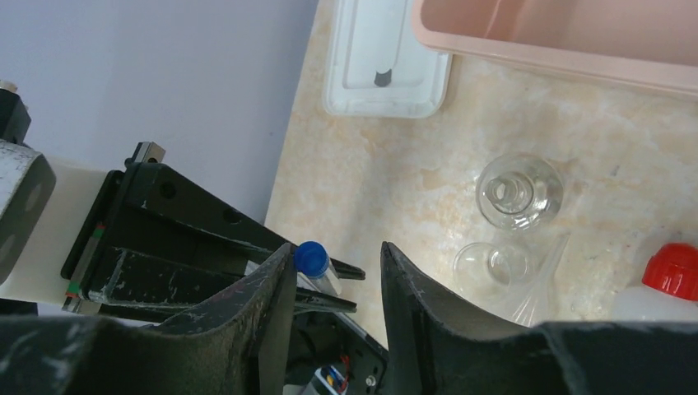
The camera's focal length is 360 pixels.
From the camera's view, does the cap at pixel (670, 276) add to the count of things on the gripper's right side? yes
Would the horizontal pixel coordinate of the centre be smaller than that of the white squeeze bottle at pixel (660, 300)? yes
